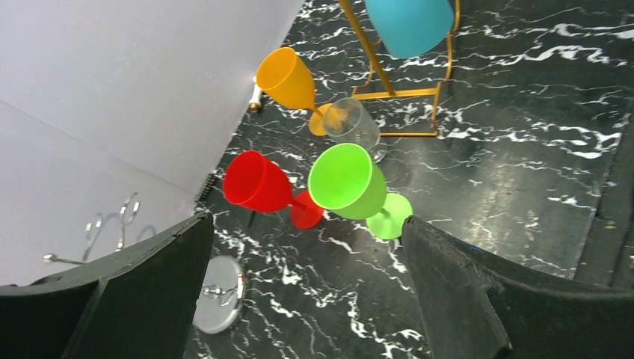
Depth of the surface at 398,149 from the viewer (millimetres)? The depth is 539 mm.
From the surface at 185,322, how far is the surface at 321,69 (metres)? Looks like 0.679 m.
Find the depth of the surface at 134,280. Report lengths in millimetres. Approximately 83 mm.
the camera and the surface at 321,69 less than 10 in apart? no
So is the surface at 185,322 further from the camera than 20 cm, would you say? no
